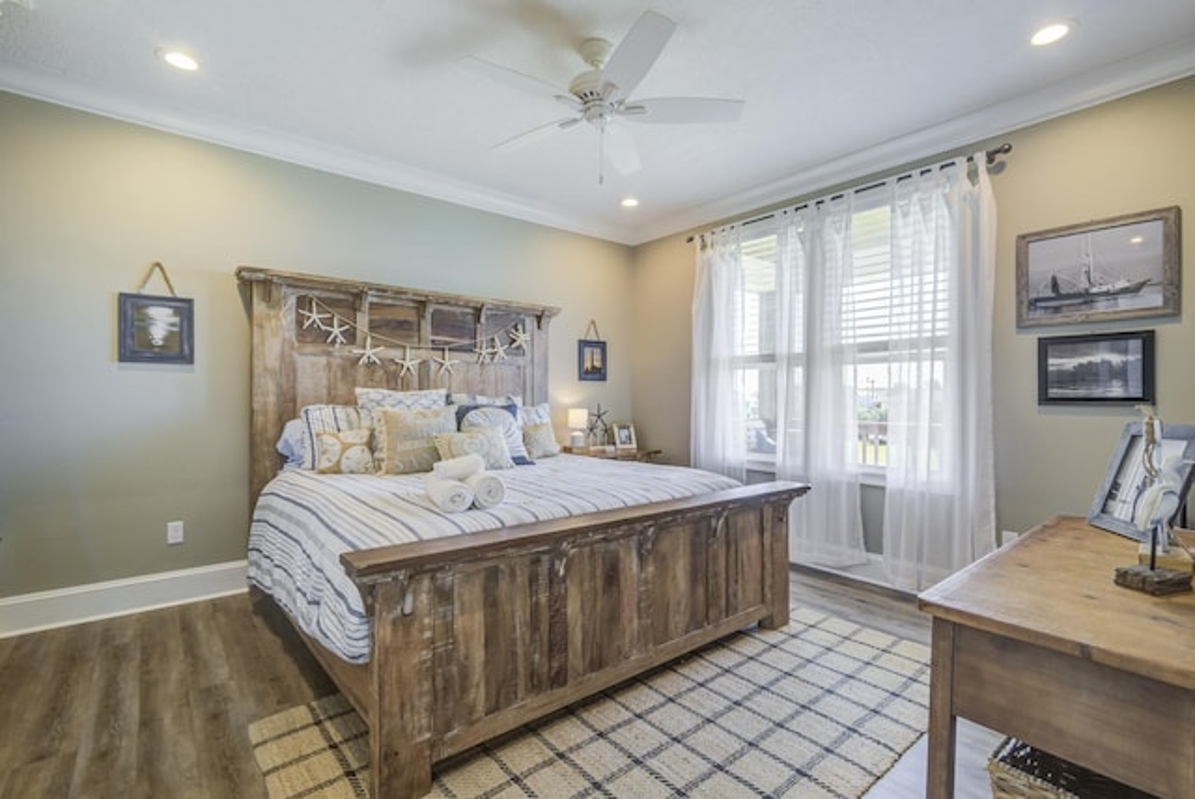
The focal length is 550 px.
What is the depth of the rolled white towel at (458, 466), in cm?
215.2
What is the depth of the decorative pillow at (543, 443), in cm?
377.0
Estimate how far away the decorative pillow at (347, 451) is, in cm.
299.8
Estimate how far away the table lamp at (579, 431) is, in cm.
464.8
